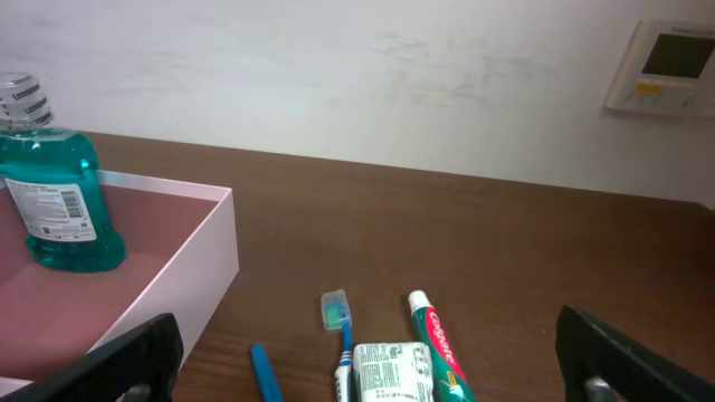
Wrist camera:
To pan the camera from the blue mouthwash bottle @ (x=48, y=156) toward the red-and-green toothpaste tube @ (x=442, y=361), which way should it not turn, right or left?

left

I want a half-size crop that excludes the blue mouthwash bottle @ (x=48, y=156). Which half do I discard, left or right?

left

Quick one, camera's view: which side of the red-and-green toothpaste tube @ (x=442, y=361) is closer to the gripper, left or right?

left

